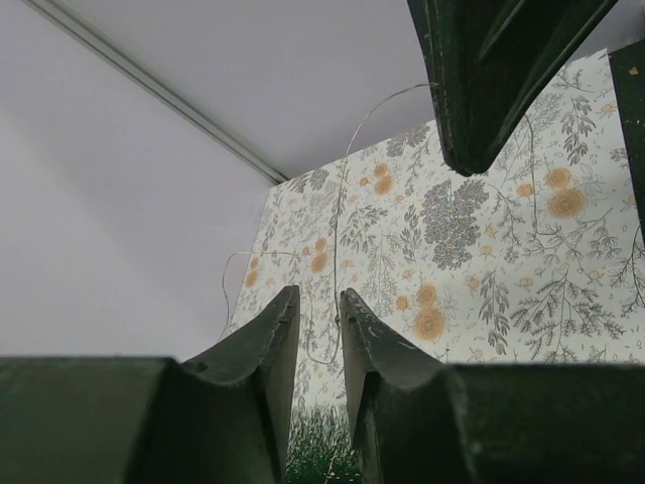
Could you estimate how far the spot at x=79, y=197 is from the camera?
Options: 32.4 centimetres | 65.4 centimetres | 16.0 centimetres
65.4 centimetres
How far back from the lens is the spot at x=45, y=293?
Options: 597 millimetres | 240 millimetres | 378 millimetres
597 millimetres
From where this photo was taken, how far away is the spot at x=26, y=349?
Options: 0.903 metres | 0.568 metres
0.568 metres
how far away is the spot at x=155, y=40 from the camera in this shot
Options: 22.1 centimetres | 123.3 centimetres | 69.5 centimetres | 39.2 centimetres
69.5 centimetres
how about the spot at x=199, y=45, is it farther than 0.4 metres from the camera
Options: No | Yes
Yes
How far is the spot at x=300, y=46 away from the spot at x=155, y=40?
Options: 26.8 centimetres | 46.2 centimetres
26.8 centimetres
